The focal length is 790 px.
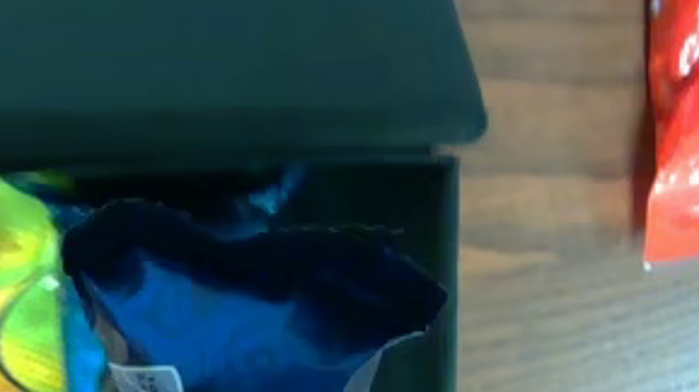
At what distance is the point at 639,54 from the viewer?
23.3 cm

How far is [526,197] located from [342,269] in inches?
5.85

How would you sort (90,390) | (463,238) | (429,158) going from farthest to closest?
(463,238), (90,390), (429,158)

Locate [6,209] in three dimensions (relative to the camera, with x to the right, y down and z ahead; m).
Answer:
(-0.065, 0.002, 0.141)

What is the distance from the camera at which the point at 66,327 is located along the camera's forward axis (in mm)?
150

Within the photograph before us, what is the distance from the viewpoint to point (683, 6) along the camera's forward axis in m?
0.22

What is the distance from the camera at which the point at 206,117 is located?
3.77 inches

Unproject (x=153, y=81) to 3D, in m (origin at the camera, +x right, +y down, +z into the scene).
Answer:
(-0.024, -0.014, 0.094)

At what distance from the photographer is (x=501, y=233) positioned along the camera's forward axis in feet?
0.71

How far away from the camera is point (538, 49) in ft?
0.71

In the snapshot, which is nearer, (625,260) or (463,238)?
(463,238)

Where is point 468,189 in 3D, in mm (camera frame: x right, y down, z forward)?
(30, -1, 211)

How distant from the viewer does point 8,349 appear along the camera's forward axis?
14.5 cm

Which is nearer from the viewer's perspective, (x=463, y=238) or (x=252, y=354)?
(x=252, y=354)

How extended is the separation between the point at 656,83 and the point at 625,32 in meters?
0.02

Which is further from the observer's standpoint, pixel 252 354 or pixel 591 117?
pixel 591 117

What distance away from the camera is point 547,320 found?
0.23 metres

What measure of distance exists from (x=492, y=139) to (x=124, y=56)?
0.443 ft

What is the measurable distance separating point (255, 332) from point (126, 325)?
0.042ft

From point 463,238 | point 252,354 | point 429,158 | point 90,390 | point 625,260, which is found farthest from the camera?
point 625,260

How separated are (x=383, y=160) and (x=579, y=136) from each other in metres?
0.13

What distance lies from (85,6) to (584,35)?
16.1cm

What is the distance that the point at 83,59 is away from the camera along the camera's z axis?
9.2 centimetres
